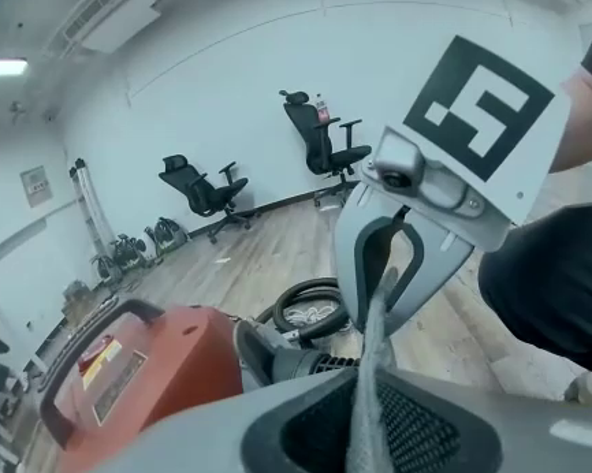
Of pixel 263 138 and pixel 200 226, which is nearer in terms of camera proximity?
pixel 263 138

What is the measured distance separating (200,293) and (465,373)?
56.99 inches

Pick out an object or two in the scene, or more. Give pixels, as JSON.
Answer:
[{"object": "grey dust bag", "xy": [375, 361]}]

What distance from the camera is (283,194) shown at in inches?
108.27

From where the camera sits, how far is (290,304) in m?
0.784

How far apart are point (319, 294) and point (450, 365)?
1.697 ft

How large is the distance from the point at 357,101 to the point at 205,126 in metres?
1.839

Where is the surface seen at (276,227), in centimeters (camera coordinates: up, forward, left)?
(8.5, 202.2, 18.2)

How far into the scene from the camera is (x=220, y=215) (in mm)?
2981

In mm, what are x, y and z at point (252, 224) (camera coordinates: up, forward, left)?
(137, 2478, 506)

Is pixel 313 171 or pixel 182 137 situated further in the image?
pixel 182 137

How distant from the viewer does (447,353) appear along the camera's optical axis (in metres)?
0.377

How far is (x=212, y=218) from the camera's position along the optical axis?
3014mm

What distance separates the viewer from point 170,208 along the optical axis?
3041 mm

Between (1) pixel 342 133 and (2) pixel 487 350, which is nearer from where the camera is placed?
(2) pixel 487 350

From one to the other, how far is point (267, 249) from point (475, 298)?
4.470 ft

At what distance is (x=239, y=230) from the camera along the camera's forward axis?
7.957ft

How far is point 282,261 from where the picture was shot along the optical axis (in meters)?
1.300
